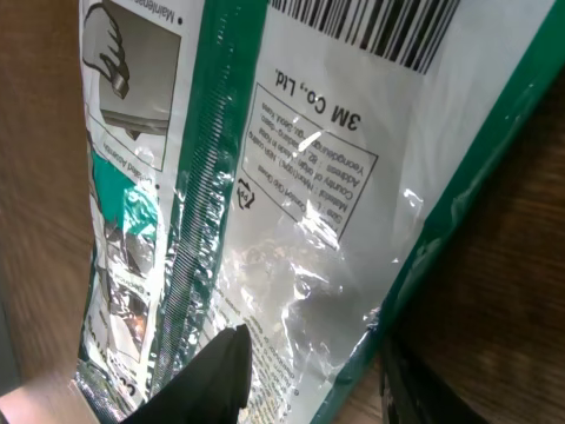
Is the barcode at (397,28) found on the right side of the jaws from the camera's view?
yes
